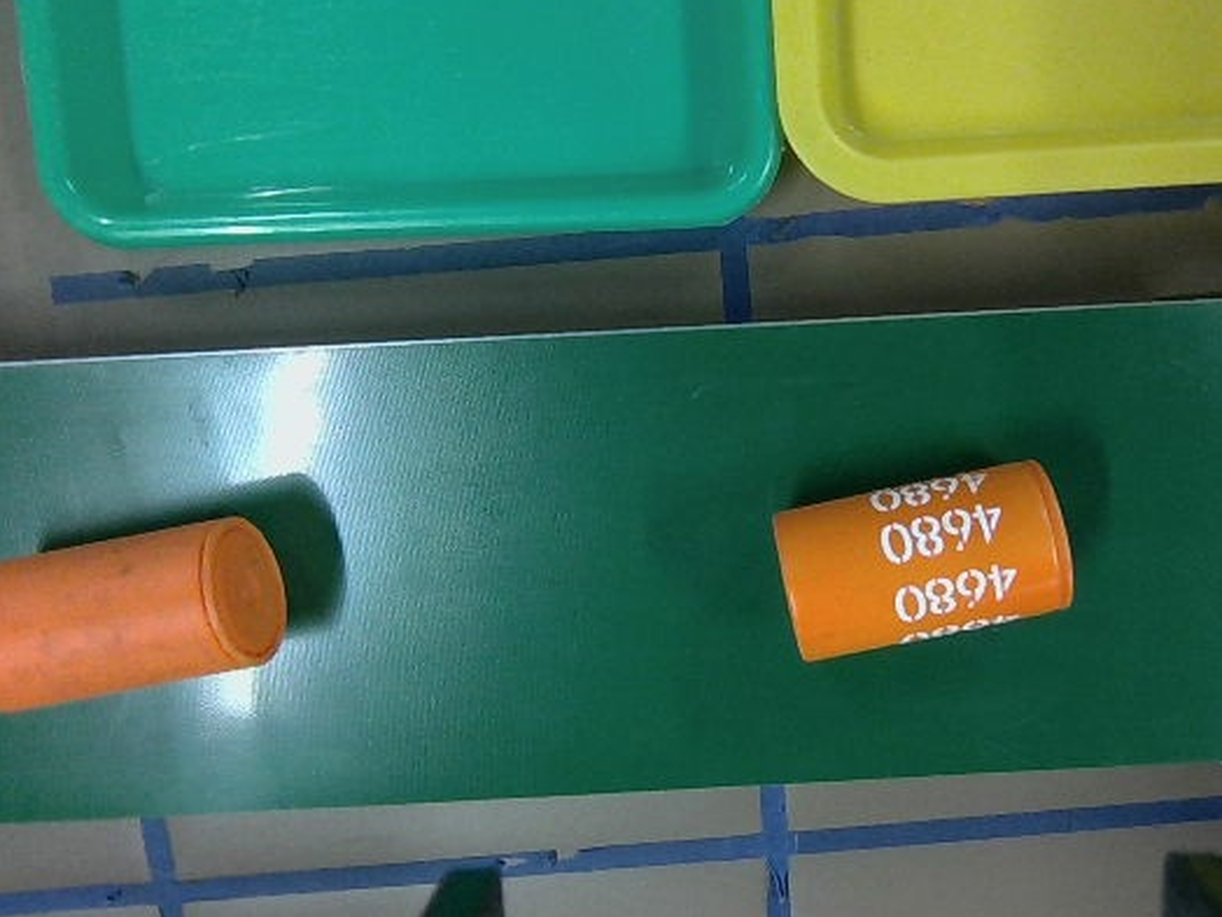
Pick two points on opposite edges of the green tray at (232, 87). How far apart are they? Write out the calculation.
Actual size ≈ 24.9 cm
Edges: (29, 89), (770, 89)
Size in pixels = 770 - 29 = 741 px
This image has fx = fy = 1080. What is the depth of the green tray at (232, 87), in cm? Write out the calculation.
Depth = focal length * actual size / size in pixels = 1080 * 24.9 / 741 = 36.3 cm
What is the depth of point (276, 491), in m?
0.34
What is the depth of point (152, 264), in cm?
39.2
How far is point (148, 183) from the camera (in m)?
0.38
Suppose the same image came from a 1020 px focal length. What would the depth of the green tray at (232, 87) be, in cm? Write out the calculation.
Depth = focal length * actual size / size in pixels = 1020 * 24.9 / 741 = 34.3 cm
